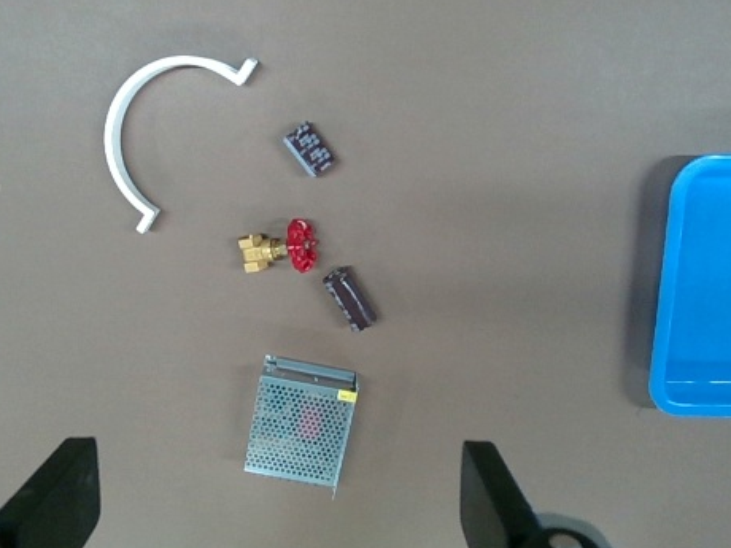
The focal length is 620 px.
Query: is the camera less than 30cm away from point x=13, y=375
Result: No.
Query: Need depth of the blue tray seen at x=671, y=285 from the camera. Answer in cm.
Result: 61.5cm.
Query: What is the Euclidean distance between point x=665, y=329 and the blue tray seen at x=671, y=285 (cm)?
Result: 4.5cm.
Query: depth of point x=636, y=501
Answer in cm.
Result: 71.4cm.
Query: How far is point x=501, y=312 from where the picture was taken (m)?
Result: 0.651m.
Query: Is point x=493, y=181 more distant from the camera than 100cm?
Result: No.
